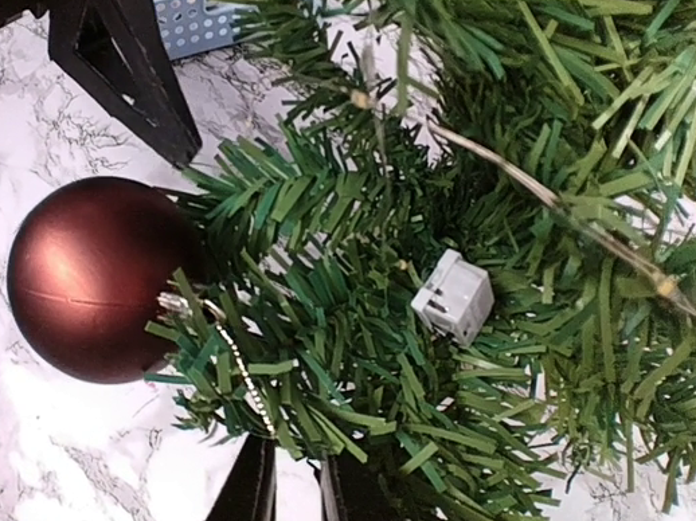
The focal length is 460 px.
What's the horizontal offset of the small white cube at (453, 304) from the tool tip in this view (m)? Roughly is fine. Leave out the unit. Count right as positive.
Answer: 0.04
Estimate how much forward motion is left before the fingertips draw level with the small white cube at (453, 304). (in m) Roughly is fine. Leave out the unit.
Answer: 0.03
In the end effector's frame, what is the left/right and up/down move toward the blue basket at (195, 26) (m)? Roughly is fine. Leave out the unit. Use signs: + is right and down.
Answer: -0.10, -0.06
In image space from the wrist cam, does the gripper go up or down toward the small white cube at (453, 304)?
Answer: up
The blue basket at (195, 26): how far in front of the fingers, along the direction the hand points (m)? Roughly is fine. Leave out the unit.
Answer: 0.40
